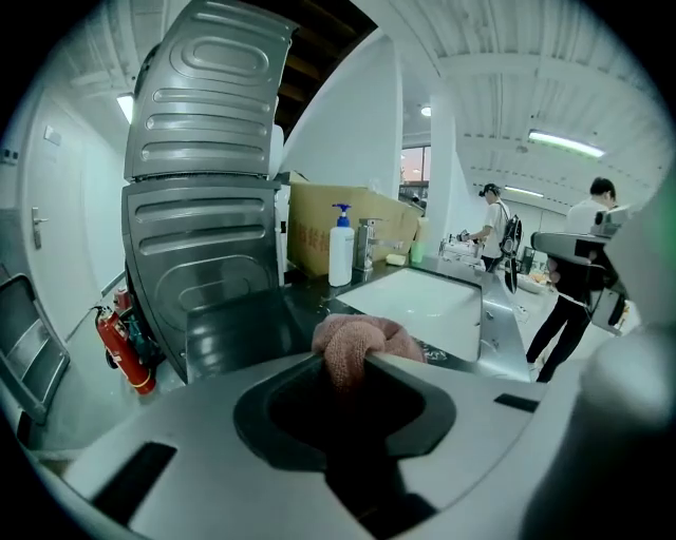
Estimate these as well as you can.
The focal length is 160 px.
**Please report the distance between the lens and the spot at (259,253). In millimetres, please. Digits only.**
559

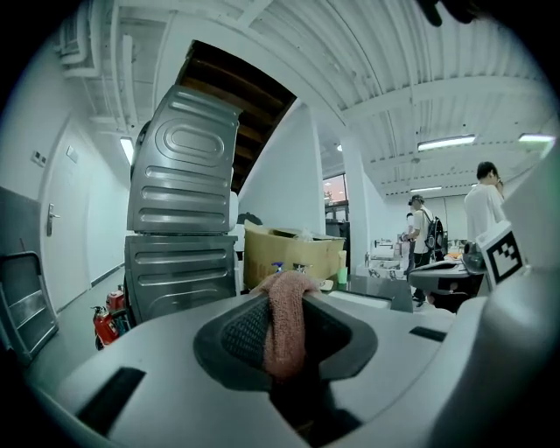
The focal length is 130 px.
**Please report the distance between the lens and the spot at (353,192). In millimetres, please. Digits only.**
1763

